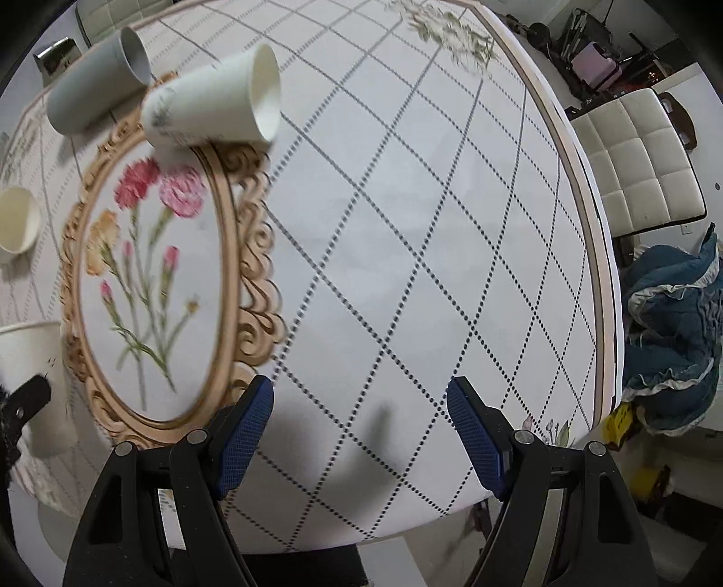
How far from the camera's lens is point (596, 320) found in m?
0.22

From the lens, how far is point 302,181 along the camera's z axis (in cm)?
17.2

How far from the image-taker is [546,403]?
0.665 feet

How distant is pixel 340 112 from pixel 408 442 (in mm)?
252

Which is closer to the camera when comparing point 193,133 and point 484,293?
point 193,133

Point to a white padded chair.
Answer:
(637, 166)

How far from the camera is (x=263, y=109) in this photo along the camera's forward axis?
0.16 m

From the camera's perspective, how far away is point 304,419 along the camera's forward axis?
0.556 feet

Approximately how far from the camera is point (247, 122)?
4.91 inches

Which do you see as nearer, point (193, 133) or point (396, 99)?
point (193, 133)

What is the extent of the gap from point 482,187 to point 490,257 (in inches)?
2.33

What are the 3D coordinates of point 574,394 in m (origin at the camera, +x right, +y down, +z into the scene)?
(0.218, 0.089, 0.210)

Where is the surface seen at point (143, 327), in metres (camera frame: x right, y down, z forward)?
(-0.151, 0.014, 0.152)

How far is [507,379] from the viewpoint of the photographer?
7.65 inches

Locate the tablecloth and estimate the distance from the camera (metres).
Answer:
(406, 225), 0.183 metres

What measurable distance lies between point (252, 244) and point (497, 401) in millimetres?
213

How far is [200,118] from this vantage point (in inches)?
4.60

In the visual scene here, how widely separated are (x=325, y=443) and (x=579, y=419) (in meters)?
0.27
